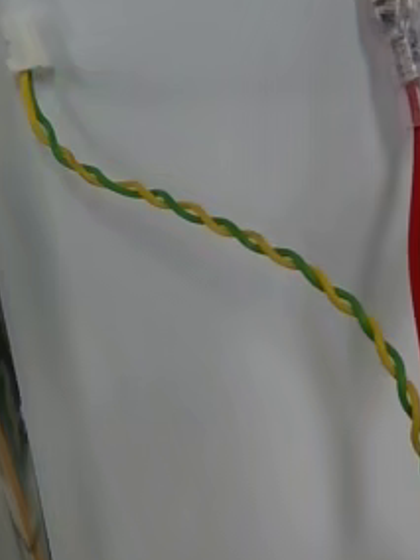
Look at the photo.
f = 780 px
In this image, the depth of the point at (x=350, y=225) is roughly 12 cm.
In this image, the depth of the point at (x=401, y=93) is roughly 11 cm.
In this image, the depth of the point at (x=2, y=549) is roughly 14 cm.
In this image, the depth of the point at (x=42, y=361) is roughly 13 cm.
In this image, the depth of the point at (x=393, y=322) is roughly 13 cm.
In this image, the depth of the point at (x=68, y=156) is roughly 12 cm.
